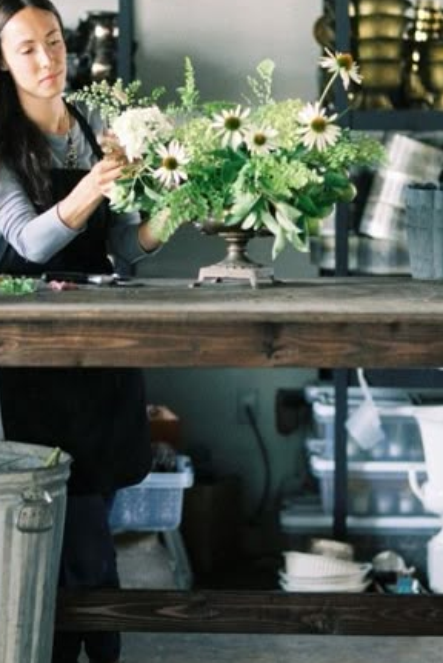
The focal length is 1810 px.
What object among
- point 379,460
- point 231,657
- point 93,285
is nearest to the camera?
point 93,285

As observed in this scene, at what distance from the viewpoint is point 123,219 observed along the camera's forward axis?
4374mm

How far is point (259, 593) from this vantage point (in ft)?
13.6

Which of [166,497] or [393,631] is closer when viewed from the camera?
[393,631]

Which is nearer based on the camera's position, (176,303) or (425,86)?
(176,303)

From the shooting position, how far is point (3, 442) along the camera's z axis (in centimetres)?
384

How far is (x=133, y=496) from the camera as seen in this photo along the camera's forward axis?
5960 millimetres

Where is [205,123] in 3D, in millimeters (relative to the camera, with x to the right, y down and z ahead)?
(-35, -449, 3923)

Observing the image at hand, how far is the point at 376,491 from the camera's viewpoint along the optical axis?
20.7 ft

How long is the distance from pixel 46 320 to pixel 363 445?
2.95 meters

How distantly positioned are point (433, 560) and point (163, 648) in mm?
1110

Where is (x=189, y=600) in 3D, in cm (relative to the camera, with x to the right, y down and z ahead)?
(-7, 61, 412)

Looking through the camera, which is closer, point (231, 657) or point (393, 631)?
point (393, 631)

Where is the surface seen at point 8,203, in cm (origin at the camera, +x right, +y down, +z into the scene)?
(-49, -29, 417)

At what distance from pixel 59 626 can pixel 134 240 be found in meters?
0.94

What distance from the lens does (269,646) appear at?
5.39 metres

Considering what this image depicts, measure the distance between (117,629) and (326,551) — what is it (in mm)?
2100

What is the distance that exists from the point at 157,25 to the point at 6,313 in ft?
11.3

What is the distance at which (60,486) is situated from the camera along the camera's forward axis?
3641 mm

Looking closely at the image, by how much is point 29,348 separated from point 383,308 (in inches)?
27.1

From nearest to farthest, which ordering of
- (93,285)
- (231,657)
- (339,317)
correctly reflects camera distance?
(339,317) → (93,285) → (231,657)

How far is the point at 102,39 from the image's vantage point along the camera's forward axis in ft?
20.0

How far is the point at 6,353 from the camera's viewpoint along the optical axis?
3408mm
